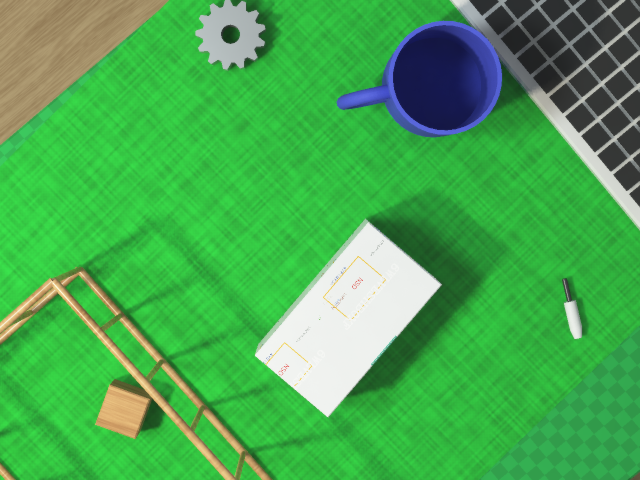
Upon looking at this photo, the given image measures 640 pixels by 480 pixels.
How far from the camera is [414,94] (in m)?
1.184

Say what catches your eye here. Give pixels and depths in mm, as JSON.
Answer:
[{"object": "gear", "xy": [217, 30], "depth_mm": 1166}, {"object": "box", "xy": [346, 318], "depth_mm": 1123}]

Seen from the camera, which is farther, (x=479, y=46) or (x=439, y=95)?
(x=439, y=95)

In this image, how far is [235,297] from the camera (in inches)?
47.07

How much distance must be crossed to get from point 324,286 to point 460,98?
0.185 m

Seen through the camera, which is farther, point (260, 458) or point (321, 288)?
point (260, 458)

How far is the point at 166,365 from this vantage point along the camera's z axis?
3.908 ft

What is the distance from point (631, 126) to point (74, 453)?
492mm

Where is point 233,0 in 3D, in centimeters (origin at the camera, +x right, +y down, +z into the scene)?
(-6.6, -18.2, 118.5)

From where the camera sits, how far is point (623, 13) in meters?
1.169

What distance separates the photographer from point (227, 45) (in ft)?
3.826

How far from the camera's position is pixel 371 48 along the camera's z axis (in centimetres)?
118.7

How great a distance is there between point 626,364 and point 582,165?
0.514 feet

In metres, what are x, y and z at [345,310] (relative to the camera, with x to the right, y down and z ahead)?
(0.018, 0.051, 1.123)

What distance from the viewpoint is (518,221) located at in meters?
1.193

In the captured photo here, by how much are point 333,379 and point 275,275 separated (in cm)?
11.0

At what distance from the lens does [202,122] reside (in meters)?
1.189
